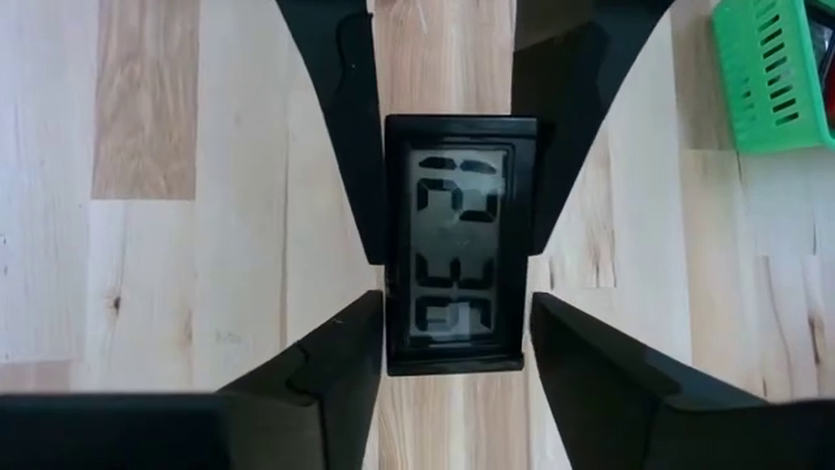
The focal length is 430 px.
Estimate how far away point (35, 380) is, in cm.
19.0
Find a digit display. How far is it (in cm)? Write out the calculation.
Pixel: (459, 242)
Endpoints: (461, 116), (461, 372)
Size in the image = 372 - 116 = 256 px
Real size ≈ 6.0 cm
Distance from the camera = focal length * real size / size in the image = 430 * 6.0 / 256 = 10.1 cm
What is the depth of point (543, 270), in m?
0.228
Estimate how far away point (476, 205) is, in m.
0.096
